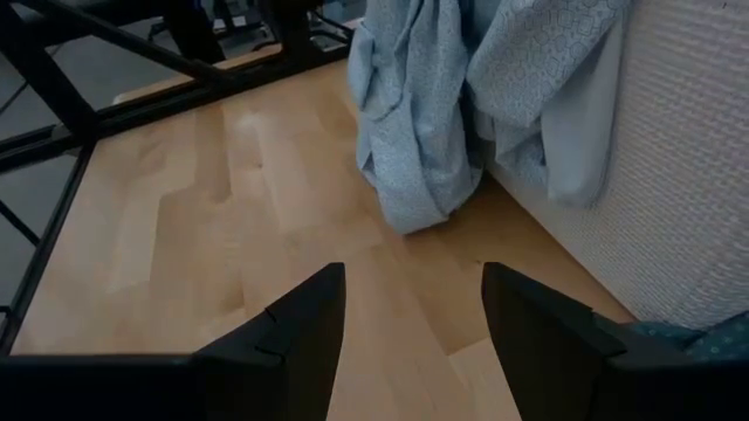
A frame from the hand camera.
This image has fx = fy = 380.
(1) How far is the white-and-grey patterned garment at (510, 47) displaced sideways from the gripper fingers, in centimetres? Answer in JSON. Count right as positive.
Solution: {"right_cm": 5.8}
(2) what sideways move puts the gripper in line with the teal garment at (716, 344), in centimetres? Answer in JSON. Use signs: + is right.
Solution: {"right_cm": 16.4}
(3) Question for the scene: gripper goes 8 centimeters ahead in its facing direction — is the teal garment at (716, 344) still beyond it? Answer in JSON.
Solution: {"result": false}
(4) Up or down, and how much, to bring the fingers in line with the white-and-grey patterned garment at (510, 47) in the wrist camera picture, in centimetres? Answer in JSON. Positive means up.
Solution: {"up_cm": 6.7}
